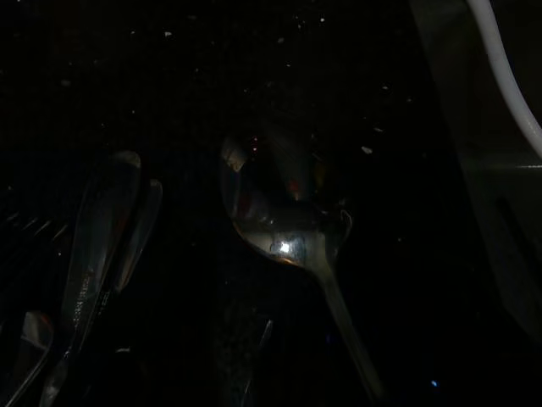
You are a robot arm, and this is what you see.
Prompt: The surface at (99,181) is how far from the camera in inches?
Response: The depth is 5.3 inches.

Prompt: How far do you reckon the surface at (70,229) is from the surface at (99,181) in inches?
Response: I'd say 0.8 inches.

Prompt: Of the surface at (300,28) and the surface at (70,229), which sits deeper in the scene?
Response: The surface at (300,28) is the farther one.

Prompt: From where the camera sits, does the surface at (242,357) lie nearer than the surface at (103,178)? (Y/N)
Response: Y

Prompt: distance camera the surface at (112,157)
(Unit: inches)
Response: About 5.6 inches.

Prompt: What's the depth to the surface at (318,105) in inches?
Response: About 6.3 inches.

